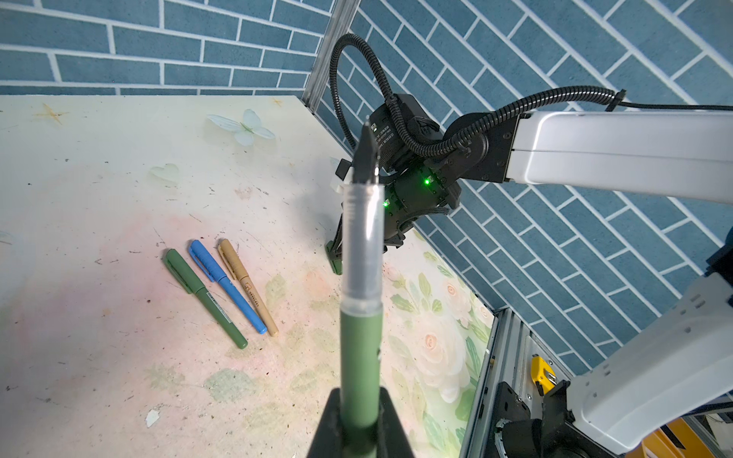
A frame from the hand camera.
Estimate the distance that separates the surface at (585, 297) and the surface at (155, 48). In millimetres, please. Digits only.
865
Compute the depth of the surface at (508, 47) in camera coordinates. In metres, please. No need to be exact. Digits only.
0.44
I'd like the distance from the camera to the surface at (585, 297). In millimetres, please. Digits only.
530
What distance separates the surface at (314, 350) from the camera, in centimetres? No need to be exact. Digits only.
33
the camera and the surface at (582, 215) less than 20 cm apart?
No
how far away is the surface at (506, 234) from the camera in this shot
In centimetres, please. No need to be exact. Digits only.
56
